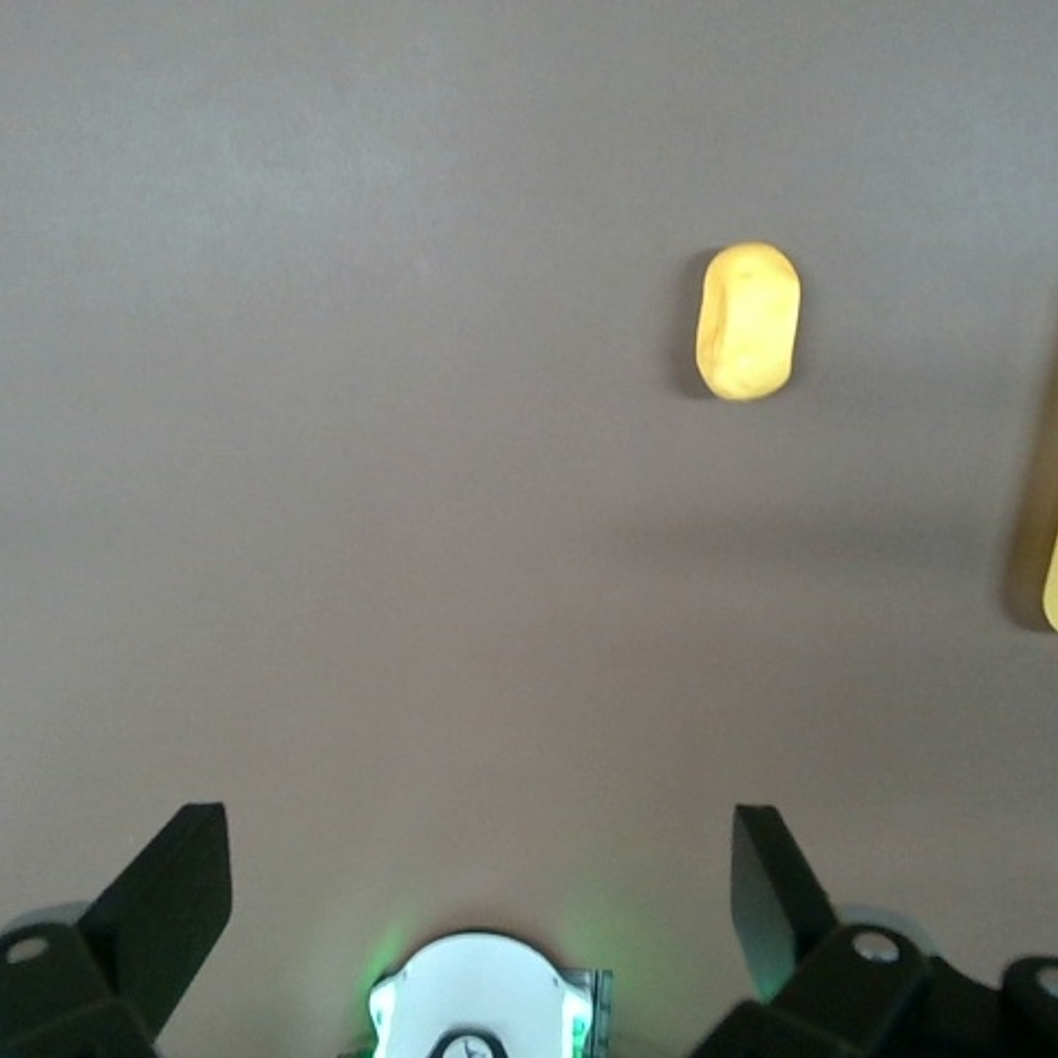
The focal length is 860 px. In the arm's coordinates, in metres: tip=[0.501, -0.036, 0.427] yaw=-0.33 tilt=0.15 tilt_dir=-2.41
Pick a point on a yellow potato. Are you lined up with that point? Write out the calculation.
Yellow potato: pixel (752, 296)
Where the gripper would land: (566, 493)
Error right in the image ≈ 0.110 m
Error up in the image ≈ 0.122 m
Image right, in the arm's axes = (cos(yaw), sin(yaw)) = (cos(-0.33), sin(-0.33)) = (0.946, -0.324)
Image up, in the arm's axes = (-sin(yaw), cos(yaw)) = (0.324, 0.946)
Move = error right · image right + error up · image up = 0.110 · (0.946, -0.324) + 0.122 · (0.324, 0.946) = (0.144, 0.080) m
Target = tip + move = (0.501, -0.036) + (0.144, 0.080) = (0.645, 0.044) m
Length of the move = √(0.144² + 0.080²) = 0.165 m
Lined up (within 0.02 m)? 0.165 ≥ 0.02, so no
